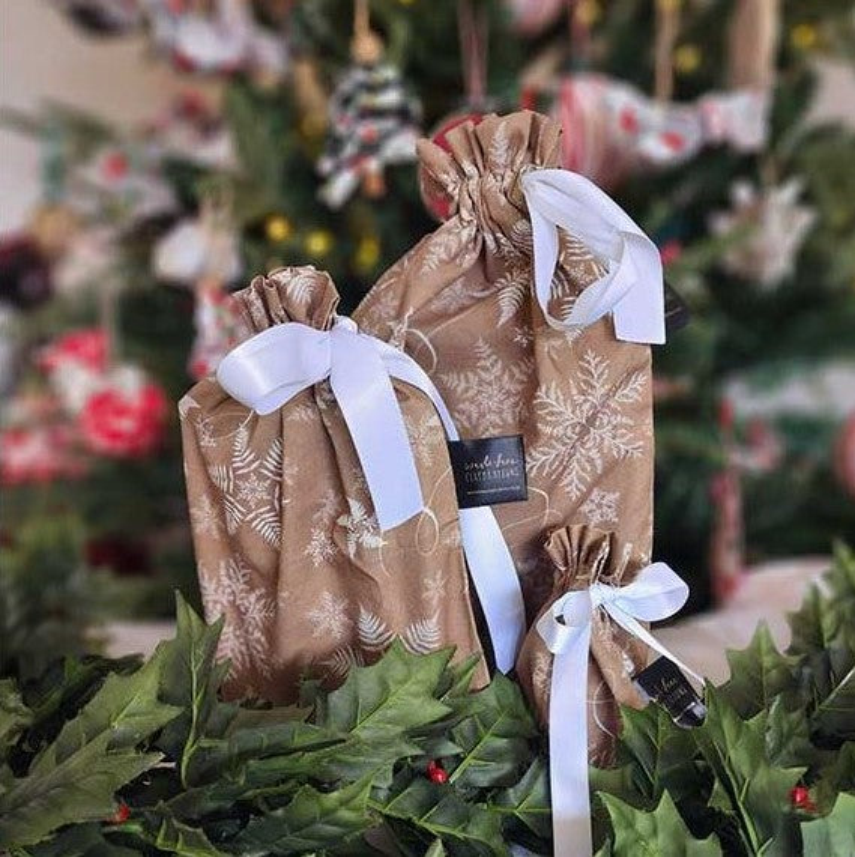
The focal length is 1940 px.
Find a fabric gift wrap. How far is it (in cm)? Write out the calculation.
Pixel: (535, 330)
Opposite edges: (481, 122), (616, 551)
Size in pixels = √((616 - 481)² + (551 - 122)²) = 450 px
Actual size ≈ 30.5 cm
Distance = focal length · actual size / size in pixels = 1940 · 30.5 / 450 = 131.5 cm
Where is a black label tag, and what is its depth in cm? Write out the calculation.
Pixel: (489, 471)
Opposite edges: (453, 471), (525, 469)
Size in pixels = √((525 - 453)² + (471 - 469)²) = 72 px
Actual size ≈ 4.9 cm
Distance = focal length · actual size / size in pixels = 1940 · 4.9 / 72 = 132.0 cm
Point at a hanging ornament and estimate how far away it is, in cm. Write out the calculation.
Pixel: (764, 230)
Opposite edges: (750, 278), (777, 185)
Size in pixels = √((777 - 750)² + (278 - 185)²) = 97 px
Actual size ≈ 11.7 cm
Distance = focal length · actual size / size in pixels = 1940 · 11.7 / 97 = 234.0 cm
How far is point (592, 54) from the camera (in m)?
2.421
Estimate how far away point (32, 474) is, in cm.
264.8
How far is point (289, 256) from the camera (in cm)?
222.4
